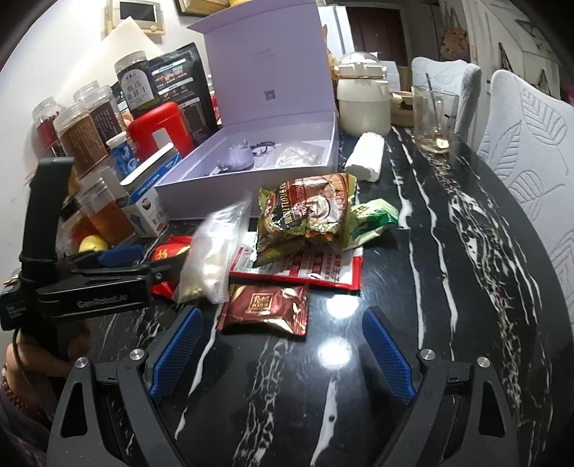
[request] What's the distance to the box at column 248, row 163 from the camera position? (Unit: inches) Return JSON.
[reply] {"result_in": 12.9}
